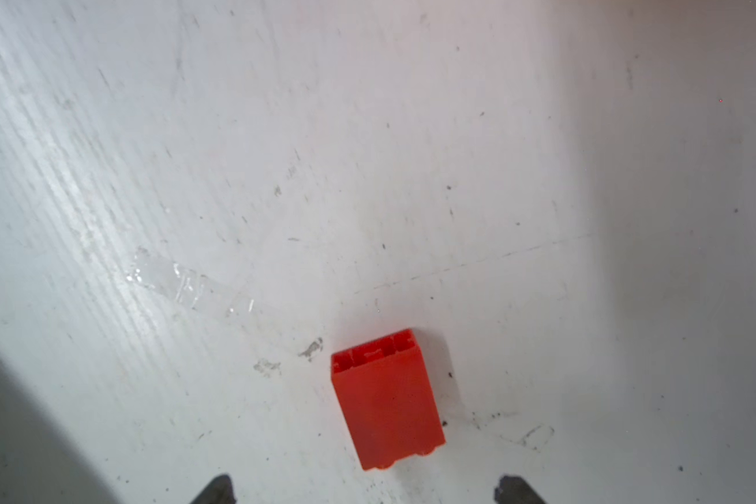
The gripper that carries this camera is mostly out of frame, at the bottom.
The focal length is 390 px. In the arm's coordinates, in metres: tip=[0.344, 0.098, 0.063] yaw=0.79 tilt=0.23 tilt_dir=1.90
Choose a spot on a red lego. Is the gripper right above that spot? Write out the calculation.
Red lego: at (381, 380)
Going straight down, the gripper lands at: (345, 402)
Error right in the image ≈ 0.012 m
Error up in the image ≈ 0.008 m
Image right, in the arm's axes = (cos(yaw), sin(yaw)) = (cos(0.79), sin(0.79)) = (0.704, 0.710)
Image up, in the arm's axes = (-sin(yaw), cos(yaw)) = (-0.710, 0.704)
Move = error right · image right + error up · image up = 0.012 · (0.704, 0.710) + 0.008 · (-0.710, 0.704) = (0.003, 0.014) m
New position = tip + move = (0.344, 0.098) + (0.003, 0.014) = (0.347, 0.112) m
Length of the move = √(0.003² + 0.014²) = 0.014 m
Lined up (within 0.02 m)? 0.014 < 0.02, so yes
